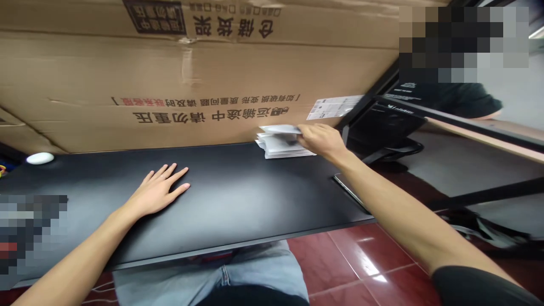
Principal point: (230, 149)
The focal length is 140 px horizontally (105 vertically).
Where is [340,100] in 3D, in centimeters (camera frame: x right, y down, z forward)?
(37.0, -22.0, 45.7)

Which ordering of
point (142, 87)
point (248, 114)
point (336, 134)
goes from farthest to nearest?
point (248, 114) → point (336, 134) → point (142, 87)

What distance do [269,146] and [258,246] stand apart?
0.386m

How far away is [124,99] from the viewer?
33.0cm

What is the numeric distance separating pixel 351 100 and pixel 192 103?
1.755ft

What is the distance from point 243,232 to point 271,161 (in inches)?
12.46

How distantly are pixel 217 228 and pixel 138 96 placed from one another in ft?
1.466

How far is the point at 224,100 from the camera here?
14.43 inches

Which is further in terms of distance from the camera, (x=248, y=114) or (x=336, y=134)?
(x=248, y=114)

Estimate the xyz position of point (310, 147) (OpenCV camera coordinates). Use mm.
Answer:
(218, -10, 373)

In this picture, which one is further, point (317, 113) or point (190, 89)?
point (317, 113)

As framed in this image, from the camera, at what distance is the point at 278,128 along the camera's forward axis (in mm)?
422

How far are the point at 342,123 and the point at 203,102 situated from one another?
54.4 centimetres

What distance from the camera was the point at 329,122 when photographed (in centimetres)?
53.9

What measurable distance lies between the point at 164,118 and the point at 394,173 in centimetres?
295.3

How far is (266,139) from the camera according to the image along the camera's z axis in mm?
468

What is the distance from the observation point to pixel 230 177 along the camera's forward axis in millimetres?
426

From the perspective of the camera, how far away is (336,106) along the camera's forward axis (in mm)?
483

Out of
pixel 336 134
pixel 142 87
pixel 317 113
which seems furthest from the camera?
pixel 317 113

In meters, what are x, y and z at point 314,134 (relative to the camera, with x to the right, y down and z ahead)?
(0.216, -0.053, 0.348)

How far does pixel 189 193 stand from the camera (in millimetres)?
364

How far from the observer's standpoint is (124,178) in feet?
1.771
